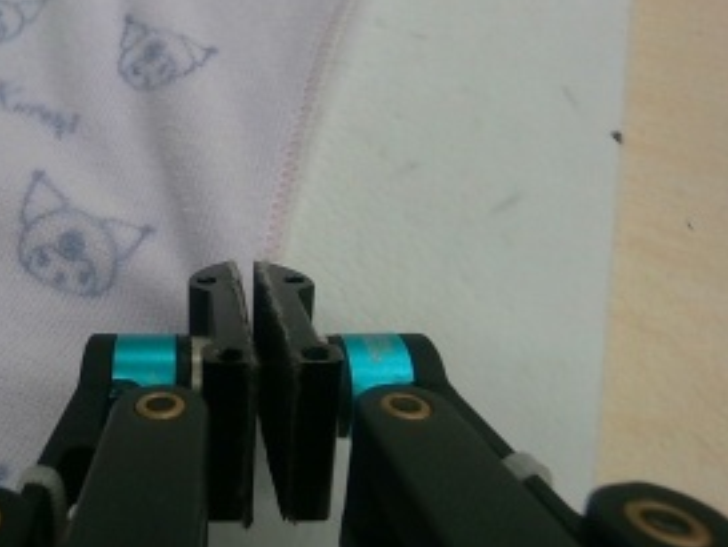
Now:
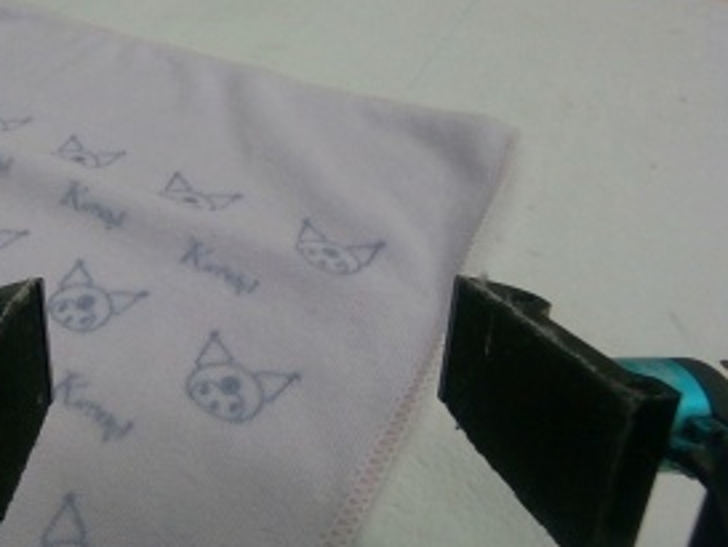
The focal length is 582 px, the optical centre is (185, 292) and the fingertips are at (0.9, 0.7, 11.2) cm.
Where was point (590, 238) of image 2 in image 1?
[479, 13]
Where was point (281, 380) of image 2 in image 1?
[133, 232]
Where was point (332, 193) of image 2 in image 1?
out of view
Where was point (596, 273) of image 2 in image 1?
[486, 52]
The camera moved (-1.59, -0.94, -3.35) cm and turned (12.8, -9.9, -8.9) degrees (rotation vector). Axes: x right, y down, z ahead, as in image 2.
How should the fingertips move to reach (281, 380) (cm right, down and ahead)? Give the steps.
Same point in image 1: (133, 232)
Lens distortion: small
Corrected for the turn = (133, 232) rotated by (-12.8, 9.9, 8.9) degrees = (234, 363)
Disparity in x = 234 - 281 = -47 px
Pixels from centre = 234 - 185 = 49 px
Depth = (focal length × move right - pixels from centre × move ahead) / disparity = (582 × (-1.59) - 49 × (-3.35)) / (-47) = (-925.38 - (-164.15)) / (-47) = -761.23 / (-47) = 16.2 cm
Right of the camera = (x - centre x) × depth / focal length = (281 - 185) × 16.2 / 582 = 2.7 cm
Down from the camera = (y - centre y) × depth / focal length = (380 - 292) × 16.2 / 582 = 2.4 cm
Offset = (right, down, depth) - fingertips = (2.7, 2.4, 16.2) - (0.9, 0.7, 11.2) = (1.8, 1.7, 5.0) cm
Between the fingers? no
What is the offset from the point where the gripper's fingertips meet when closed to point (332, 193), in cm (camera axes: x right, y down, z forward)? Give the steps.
Same point in image 1: out of view, so can't triangulate
Depth ≈ 20.9 cm
Right of the camera = (x - centre x) × depth / focal length = (332 - 185) × 20.9 / 582 = 5.3 cm
Down from the camera = (y - centre y) × depth / focal length = (193 - 292) × 20.9 / 582 = -3.6 cm
Offset = (right, down, depth) - fingertips = (5.3, -3.6, 20.9) - (0.9, 0.7, 11.2) = (4.4, -4.3, 9.7) cm
Between the fingers? no
